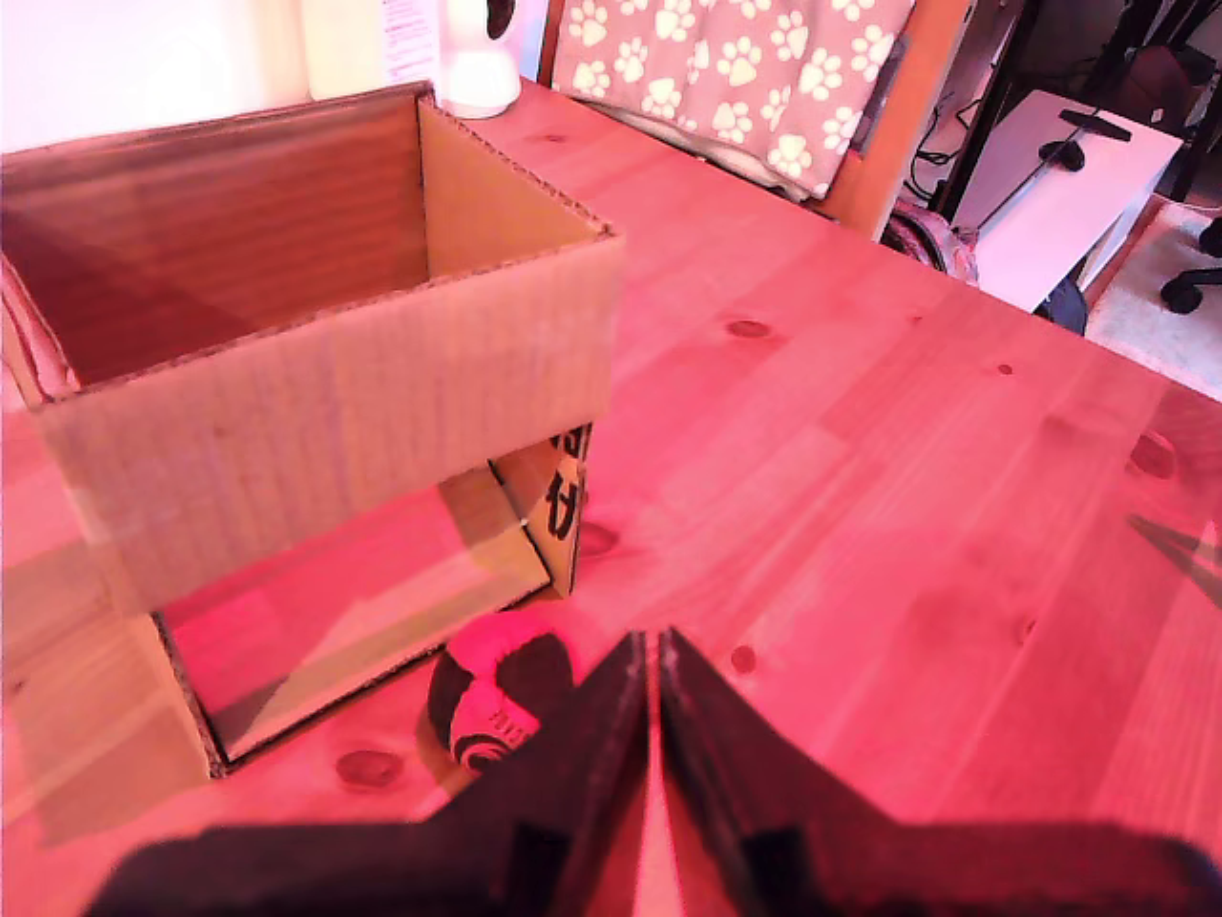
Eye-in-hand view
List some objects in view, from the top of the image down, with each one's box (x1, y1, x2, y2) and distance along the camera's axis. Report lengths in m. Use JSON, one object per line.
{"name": "paw print fabric", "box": [554, 0, 915, 197], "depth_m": 0.634}
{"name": "cardboard box", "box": [2, 86, 624, 772], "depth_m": 0.216}
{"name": "white desk", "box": [955, 92, 1182, 311], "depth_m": 1.346}
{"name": "black and pink ball", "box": [428, 609, 575, 772], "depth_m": 0.293}

